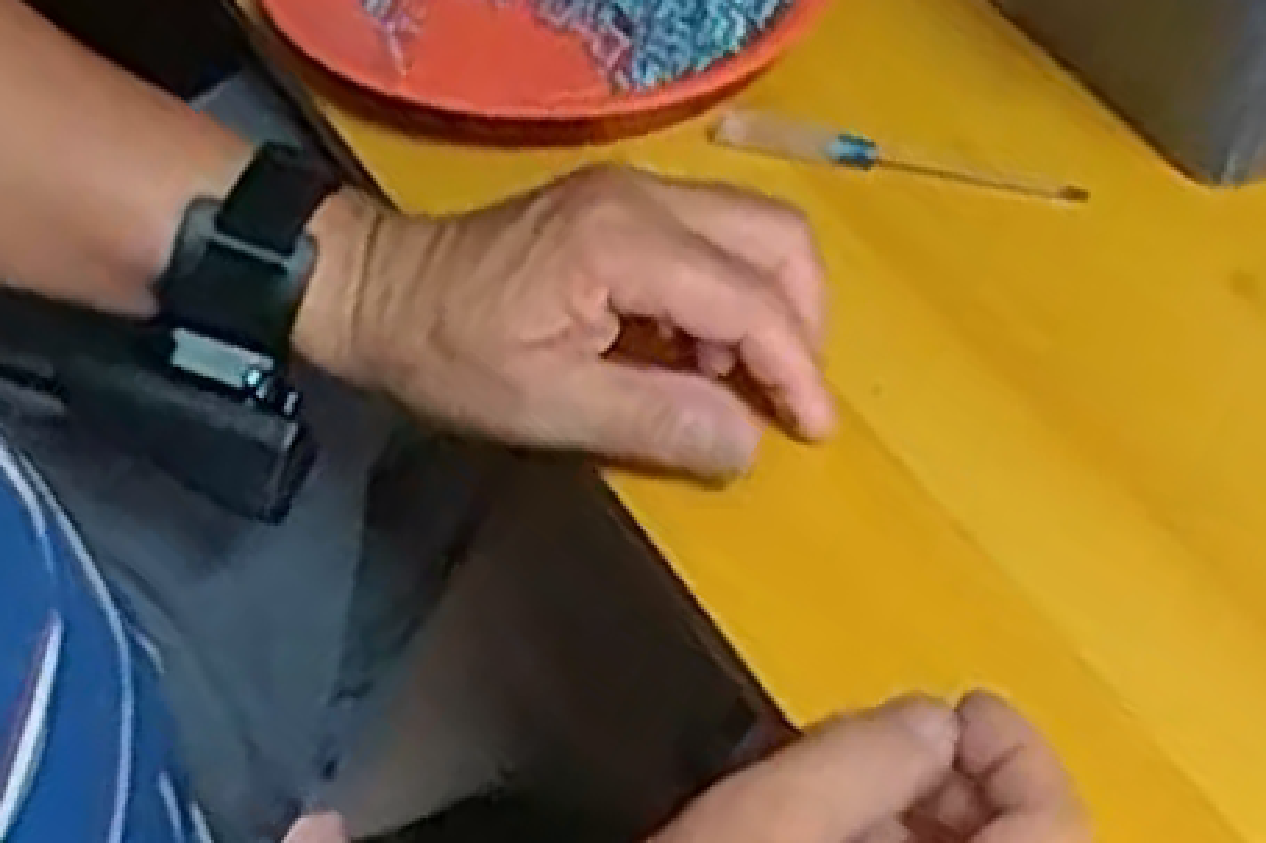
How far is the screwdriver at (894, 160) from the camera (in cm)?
63.2
